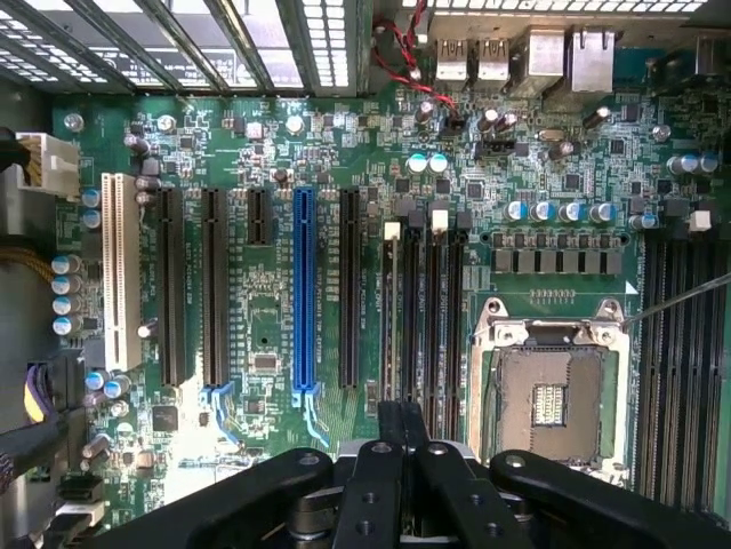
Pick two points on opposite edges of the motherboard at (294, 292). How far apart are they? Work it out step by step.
Physical size ≈ 27.2 cm
Edges: (59, 310), (646, 267)
Apparent size = sqrt((646 - 59)^2 + (310 - 267)^2) = 589 px
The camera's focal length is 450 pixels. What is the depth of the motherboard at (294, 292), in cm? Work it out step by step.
Distance = focal length * physical size / apparent size = 450 * 27.2 / 589 = 20.8 cm
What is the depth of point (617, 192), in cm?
20.9
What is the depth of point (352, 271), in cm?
20.6
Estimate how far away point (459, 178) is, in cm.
20.8
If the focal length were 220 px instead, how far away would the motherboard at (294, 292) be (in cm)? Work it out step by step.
Distance = focal length * physical size / apparent size = 220 * 27.2 / 589 = 10.2 cm
